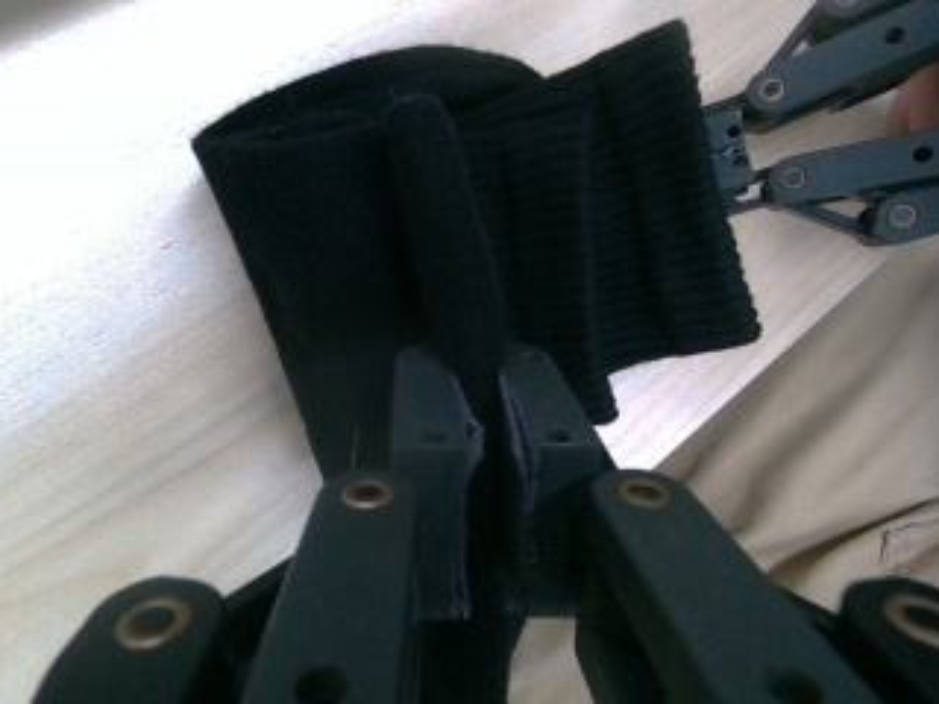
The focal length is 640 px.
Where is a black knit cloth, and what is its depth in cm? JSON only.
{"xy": [470, 206], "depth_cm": 9.2}
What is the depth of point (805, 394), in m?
0.320
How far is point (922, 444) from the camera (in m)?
0.322
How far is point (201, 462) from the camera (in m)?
0.145
